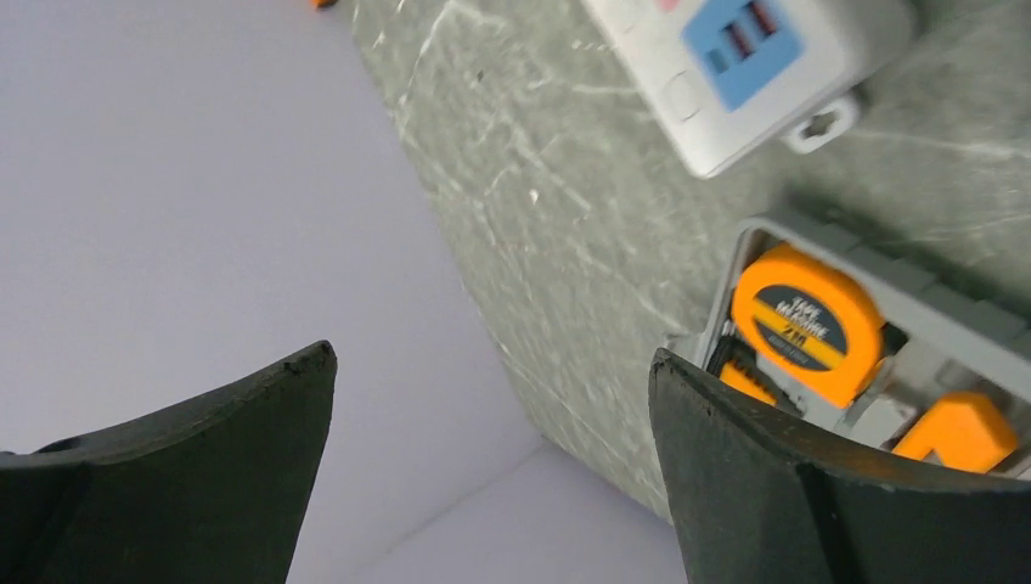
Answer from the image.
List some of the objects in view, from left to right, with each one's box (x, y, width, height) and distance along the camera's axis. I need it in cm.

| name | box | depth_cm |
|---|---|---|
| gray plastic toolbox | [693, 208, 338, 270] | 16.3 |
| orange tape measure | [731, 245, 154, 163] | 20.2 |
| orange plastic tool | [892, 392, 126, 81] | 17.1 |

